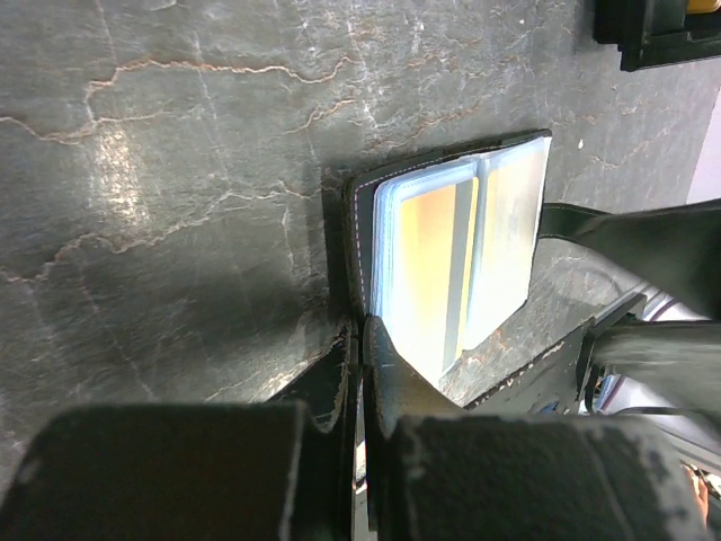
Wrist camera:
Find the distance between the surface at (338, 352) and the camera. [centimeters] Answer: roughly 11.0 cm
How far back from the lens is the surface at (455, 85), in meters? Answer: roughly 0.169 m
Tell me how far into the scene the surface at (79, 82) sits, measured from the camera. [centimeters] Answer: roughly 8.4 cm
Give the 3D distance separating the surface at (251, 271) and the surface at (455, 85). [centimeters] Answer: roughly 10.7 cm
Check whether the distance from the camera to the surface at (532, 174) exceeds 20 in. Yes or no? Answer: no
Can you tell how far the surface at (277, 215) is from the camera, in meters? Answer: roughly 0.126 m
